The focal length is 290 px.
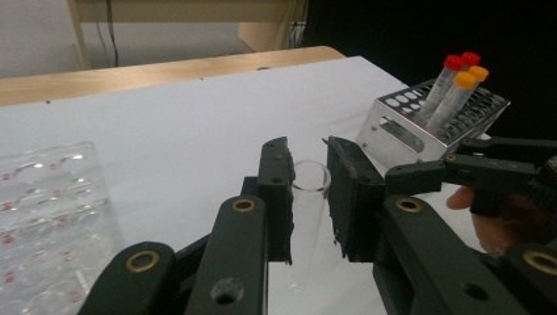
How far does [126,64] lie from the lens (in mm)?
1657

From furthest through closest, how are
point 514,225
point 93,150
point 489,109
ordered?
point 489,109
point 93,150
point 514,225

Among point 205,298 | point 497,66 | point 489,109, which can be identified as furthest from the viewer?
point 497,66

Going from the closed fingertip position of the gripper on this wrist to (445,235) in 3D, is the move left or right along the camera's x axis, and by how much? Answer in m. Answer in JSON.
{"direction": "right", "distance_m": 0.026}

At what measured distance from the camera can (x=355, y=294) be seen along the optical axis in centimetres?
24.6

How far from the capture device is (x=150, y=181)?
28.7 centimetres

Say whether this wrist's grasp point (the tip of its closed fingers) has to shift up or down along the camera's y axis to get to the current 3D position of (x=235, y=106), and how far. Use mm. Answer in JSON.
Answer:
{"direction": "up", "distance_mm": 75}

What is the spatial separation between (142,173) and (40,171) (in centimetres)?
10.5

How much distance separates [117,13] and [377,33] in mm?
1153

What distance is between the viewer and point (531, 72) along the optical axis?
2.614 feet

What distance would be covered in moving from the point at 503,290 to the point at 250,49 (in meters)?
2.318

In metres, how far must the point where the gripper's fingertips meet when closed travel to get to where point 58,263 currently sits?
0.146

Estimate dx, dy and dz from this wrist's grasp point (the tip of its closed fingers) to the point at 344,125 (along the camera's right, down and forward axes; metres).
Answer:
(0.092, -0.052, 0.325)

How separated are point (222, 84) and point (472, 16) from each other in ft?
2.909

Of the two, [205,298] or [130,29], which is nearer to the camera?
[205,298]

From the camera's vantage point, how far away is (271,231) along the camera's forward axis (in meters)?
0.083

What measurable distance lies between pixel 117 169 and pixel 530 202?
347mm

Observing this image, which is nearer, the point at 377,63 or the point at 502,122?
the point at 502,122

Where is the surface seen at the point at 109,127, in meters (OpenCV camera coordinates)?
(-0.196, -0.035, 0.330)

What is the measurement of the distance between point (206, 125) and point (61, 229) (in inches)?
8.80

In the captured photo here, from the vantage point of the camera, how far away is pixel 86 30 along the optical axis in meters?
1.344

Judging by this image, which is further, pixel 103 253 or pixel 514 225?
pixel 514 225

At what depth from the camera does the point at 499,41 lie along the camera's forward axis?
841 mm

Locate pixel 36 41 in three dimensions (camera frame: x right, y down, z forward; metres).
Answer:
(-1.442, -0.694, 1.686)

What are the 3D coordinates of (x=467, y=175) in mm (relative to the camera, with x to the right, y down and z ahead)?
(124, 12, 186)

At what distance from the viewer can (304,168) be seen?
4.53 inches

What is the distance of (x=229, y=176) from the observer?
315mm
